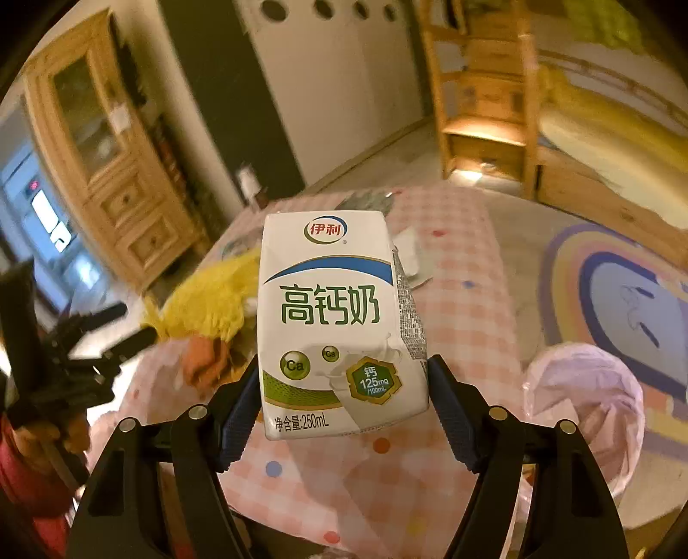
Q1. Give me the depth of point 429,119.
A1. It's 79.9 in away.

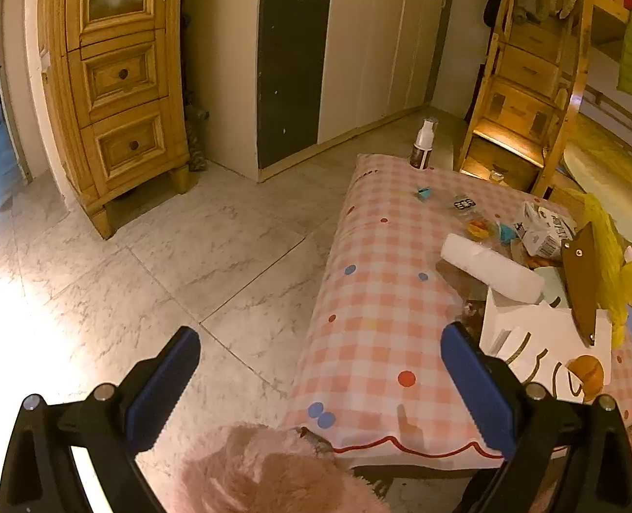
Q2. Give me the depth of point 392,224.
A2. It's 14.6 in away.

